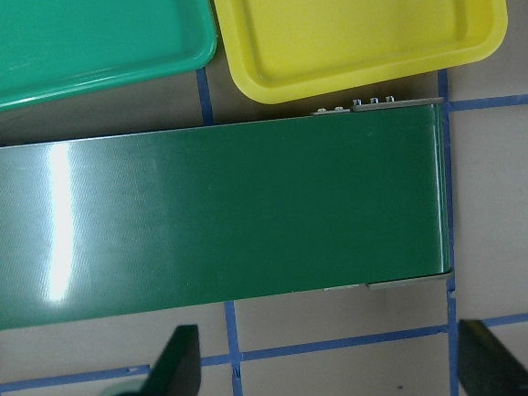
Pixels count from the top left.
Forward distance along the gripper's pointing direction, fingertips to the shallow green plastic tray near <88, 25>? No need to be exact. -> I'd say 0.25 metres.
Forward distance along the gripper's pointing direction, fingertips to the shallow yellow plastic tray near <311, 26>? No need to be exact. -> I'd say 0.27 metres.
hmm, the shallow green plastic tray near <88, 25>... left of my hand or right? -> Left.
